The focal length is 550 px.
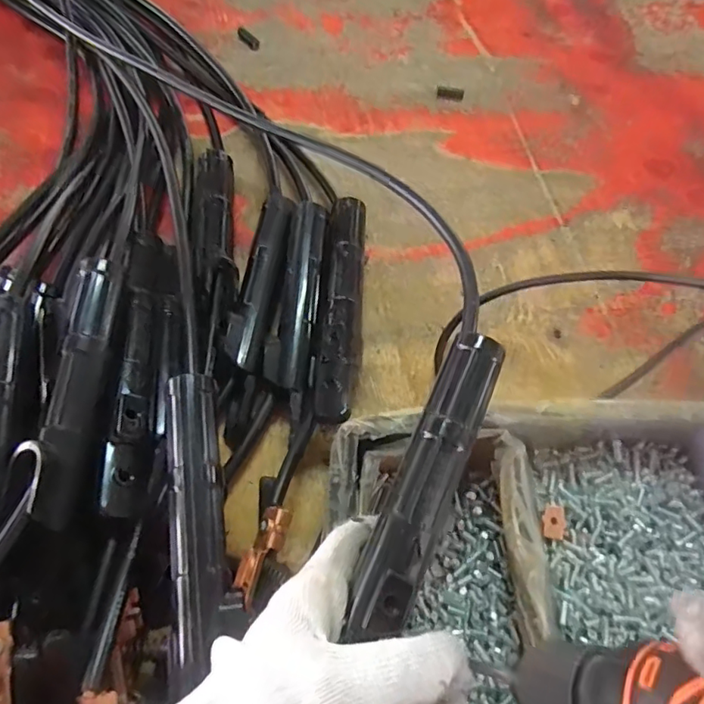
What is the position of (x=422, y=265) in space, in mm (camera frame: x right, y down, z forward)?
(58, -72, 452)

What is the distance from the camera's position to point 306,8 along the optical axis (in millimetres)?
595

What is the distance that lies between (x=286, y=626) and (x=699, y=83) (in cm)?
65.0

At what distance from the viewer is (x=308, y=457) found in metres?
0.366

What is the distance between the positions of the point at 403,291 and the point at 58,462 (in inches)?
10.54

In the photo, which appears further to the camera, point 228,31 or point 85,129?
point 228,31

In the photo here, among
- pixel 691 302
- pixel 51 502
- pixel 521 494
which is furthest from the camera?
pixel 691 302

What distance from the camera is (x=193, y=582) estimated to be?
25.8 centimetres

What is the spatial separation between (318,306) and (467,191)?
19.5 cm

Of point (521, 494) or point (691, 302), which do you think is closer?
point (521, 494)

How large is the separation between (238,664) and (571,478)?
0.242m

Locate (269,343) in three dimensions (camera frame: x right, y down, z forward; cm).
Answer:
(-5.6, -0.6, 37.2)

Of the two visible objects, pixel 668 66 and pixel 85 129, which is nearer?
pixel 85 129

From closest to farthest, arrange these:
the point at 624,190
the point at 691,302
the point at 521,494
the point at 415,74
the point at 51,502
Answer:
the point at 51,502, the point at 521,494, the point at 691,302, the point at 624,190, the point at 415,74

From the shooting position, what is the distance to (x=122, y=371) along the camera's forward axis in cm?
31.3

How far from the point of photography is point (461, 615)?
31.0 centimetres

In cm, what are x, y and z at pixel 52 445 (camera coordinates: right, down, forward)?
(-15.2, 4.8, 27.8)

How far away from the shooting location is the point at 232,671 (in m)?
0.213

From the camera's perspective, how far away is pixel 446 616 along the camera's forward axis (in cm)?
31.0

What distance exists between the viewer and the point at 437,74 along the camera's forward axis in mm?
557

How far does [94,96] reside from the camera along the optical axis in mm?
486

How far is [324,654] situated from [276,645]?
0.068 ft

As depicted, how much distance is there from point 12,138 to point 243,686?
0.484 m
